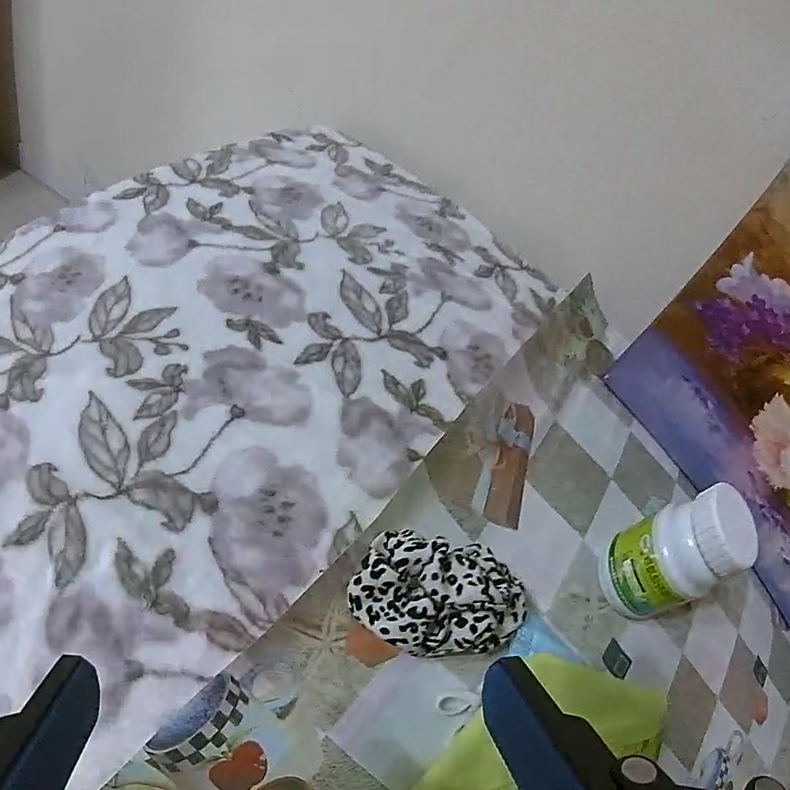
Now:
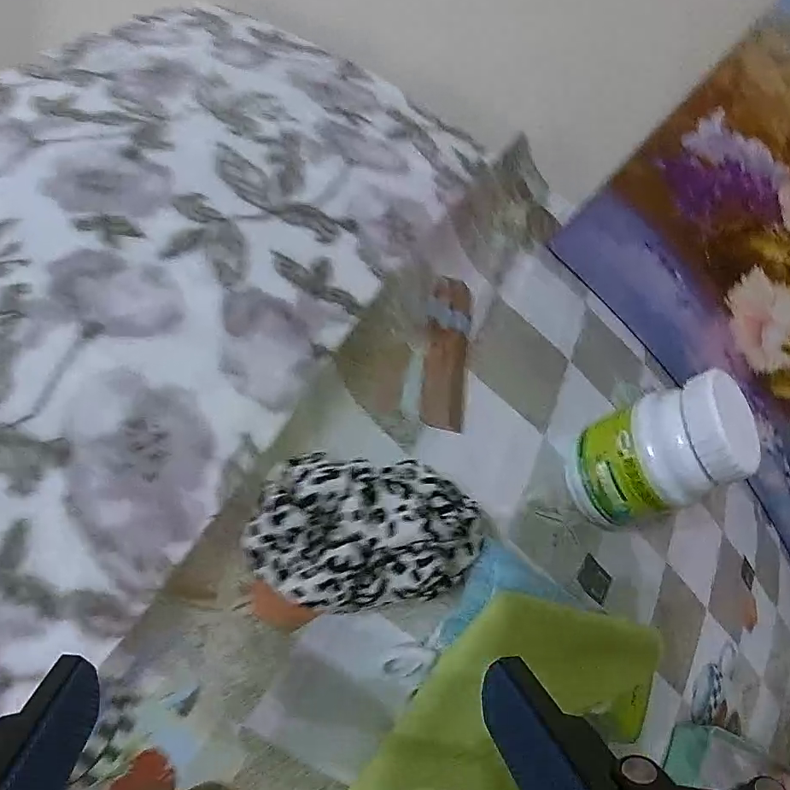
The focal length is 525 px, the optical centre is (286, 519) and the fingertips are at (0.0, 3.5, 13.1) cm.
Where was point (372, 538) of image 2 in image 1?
[444, 595]
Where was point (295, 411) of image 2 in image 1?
[391, 499]
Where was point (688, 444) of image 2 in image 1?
[695, 543]
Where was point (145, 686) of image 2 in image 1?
[255, 689]
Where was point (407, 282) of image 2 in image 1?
[484, 405]
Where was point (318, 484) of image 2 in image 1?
[408, 552]
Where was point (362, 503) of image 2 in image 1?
[439, 568]
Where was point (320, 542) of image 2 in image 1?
[405, 596]
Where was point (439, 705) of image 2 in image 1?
[479, 739]
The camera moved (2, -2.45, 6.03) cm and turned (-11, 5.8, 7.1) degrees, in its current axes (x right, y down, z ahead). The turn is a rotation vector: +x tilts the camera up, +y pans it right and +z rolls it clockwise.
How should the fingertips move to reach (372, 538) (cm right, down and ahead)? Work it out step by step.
In image 1: (444, 595)
Lens distortion: small
Corrected for the turn = (444, 595) rotated by (11, -5.8, -7.1) degrees = (389, 477)
Shift in y = 477 - 538 = -61 px
Pixels from centre = 477 - 519 = -42 px
Depth = (focal length * move down - pixels from centre * move ahead) / shift = (525 * (-2.45) - (-42) * 6.03) / (-61) = (-1286.25 - (-253.26)) / (-61) = -1032.99 / (-61) = 16.9 cm
Right of the camera = (x - centre x) * depth / focal length = (372 - 286) * 16.9 / 525 = 2.8 cm
Down from the camera = (y - centre y) * depth / focal length = (538 - 519) * 16.9 / 525 = 0.6 cm
From the fingertips = (right, down, depth) - fingertips = (2.8, 0.6, 16.9) - (0.0, 3.5, 13.1) = (2.8, -2.9, 3.8) cm
Between the fingers? no
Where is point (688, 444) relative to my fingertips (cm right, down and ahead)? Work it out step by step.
In image 1: (695, 543)
Lens distortion: too large to triangulate
Depth ~ 18.2 cm
Right of the camera ~ 17.9 cm
Down from the camera ~ -3.3 cm
From the fingertips = (right, down, depth) - fingertips = (17.9, -3.3, 18.2) - (0.0, 3.5, 13.1) = (17.9, -6.8, 5.1) cm
Between the fingers? no
